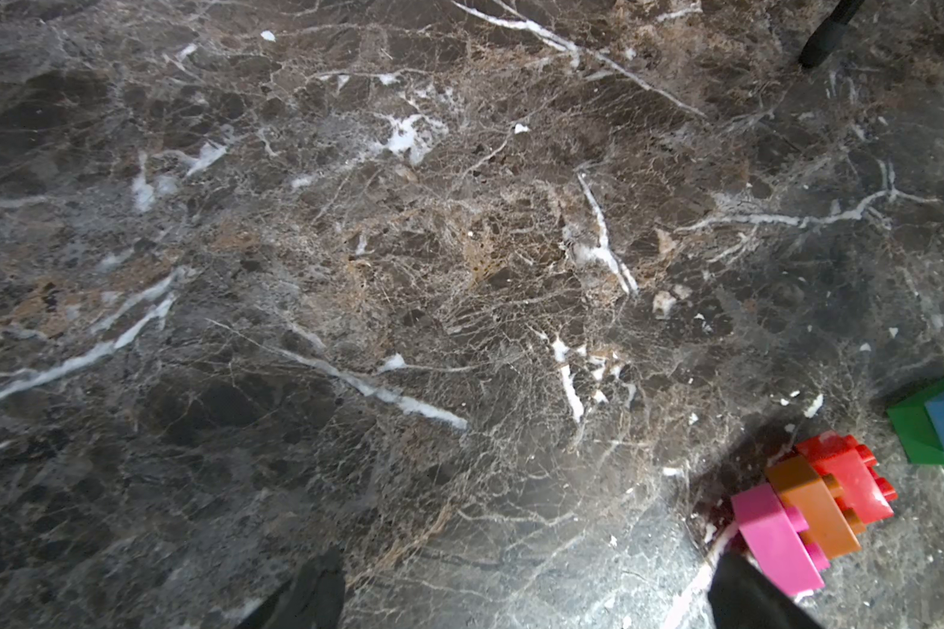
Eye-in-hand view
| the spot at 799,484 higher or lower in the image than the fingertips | higher |
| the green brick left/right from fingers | 8.7 in to the right |
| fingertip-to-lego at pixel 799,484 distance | 6.0 in |
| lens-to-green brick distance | 9.0 in |
